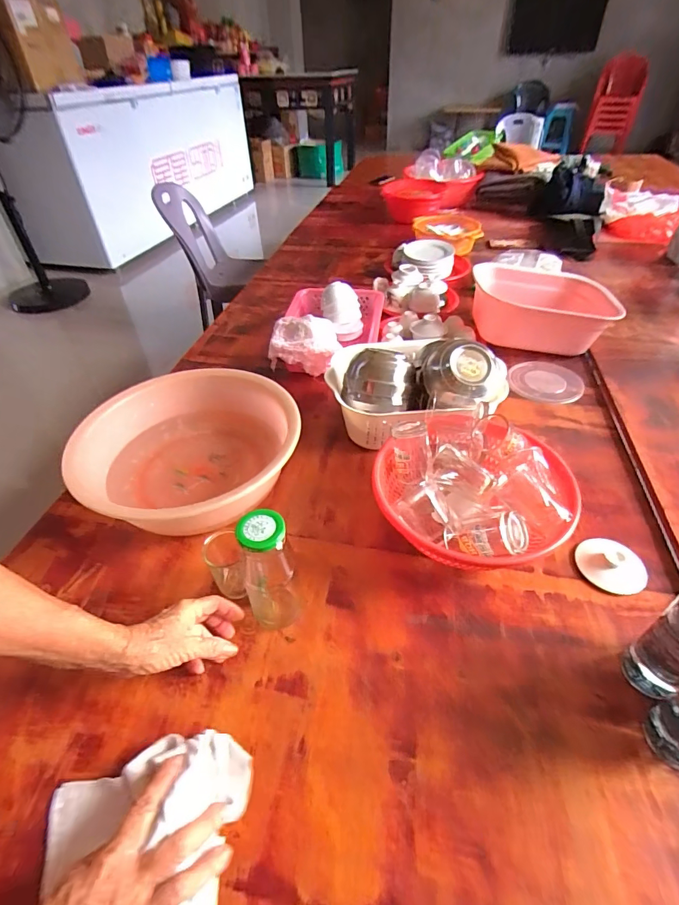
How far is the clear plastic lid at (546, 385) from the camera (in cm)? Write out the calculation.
Edges: (508, 376), (585, 388)
Real size ≈ 16.3 cm
Apparent size = √((585 − 508)² + (388 − 376)²) = 78 px
Focal length ≈ 430 px
Depth = focal length × real size ÷ apparent size = 430 × 16.3 ÷ 78 = 89.9 cm
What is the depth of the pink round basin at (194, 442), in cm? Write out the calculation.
Edges: (63, 450), (296, 448)
Real size ≈ 36.6 cm
Apparent size = √((296 − 63)² + (450 − 448)²) = 233 px
Depth = focal length × real size ÷ apparent size = 430 × 36.6 ÷ 233 = 67.5 cm
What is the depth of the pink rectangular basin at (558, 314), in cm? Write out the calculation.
Edges: (474, 294), (626, 316)
Real size ≈ 35.7 cm
Apparent size = √((626 − 474)² + (316 − 294)²) = 154 px
Depth = focal length × real size ÷ apparent size = 430 × 35.7 ÷ 154 = 99.7 cm
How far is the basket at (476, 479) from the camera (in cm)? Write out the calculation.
Edges: (372, 488), (579, 488)
Real size ≈ 28.1 cm
Apparent size = 579 − 372 = 207 px
Depth = focal length × real size ÷ apparent size = 430 × 28.1 ÷ 207 = 58.4 cm
